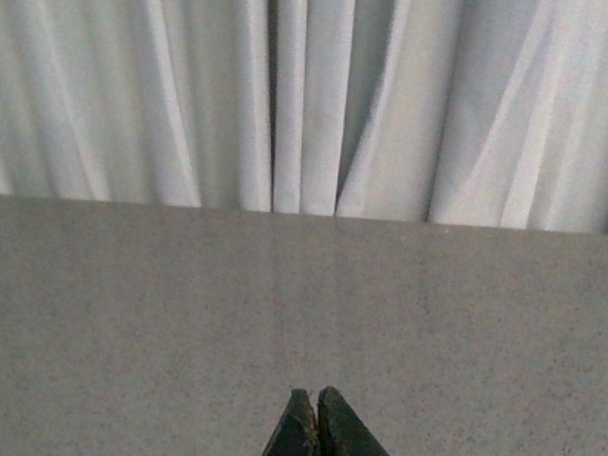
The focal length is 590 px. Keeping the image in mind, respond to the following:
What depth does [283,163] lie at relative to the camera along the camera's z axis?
654 millimetres

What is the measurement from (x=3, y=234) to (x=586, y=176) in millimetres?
633

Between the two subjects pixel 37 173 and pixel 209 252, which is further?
pixel 37 173

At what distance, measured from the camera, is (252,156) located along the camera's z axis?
2.166 feet

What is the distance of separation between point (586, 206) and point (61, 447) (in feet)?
1.848

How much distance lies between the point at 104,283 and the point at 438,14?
403 millimetres

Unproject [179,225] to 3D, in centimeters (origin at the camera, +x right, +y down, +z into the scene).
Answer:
(-14.1, -0.2, 66.4)

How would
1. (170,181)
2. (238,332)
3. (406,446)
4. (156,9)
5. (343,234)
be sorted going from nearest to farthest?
(406,446) < (238,332) < (156,9) < (343,234) < (170,181)

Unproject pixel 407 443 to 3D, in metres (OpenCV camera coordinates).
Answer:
(0.069, 0.144, 0.387)

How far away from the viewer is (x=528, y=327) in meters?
0.497

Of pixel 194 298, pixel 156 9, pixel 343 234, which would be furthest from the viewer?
pixel 343 234

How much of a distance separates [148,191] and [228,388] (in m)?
0.368

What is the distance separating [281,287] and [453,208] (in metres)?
0.215

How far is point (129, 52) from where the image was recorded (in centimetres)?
64.2

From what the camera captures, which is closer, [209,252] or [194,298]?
[194,298]

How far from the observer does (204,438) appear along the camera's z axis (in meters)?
0.389

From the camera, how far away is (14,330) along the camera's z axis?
1.614 feet

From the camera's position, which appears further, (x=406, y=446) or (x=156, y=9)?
(x=156, y=9)

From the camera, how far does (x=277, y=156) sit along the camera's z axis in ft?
2.147

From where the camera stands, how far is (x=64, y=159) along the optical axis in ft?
2.318

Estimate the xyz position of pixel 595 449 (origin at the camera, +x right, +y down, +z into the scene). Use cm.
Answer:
(19.0, 14.4, 38.3)

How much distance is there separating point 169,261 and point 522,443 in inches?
14.53

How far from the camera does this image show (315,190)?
0.664 meters
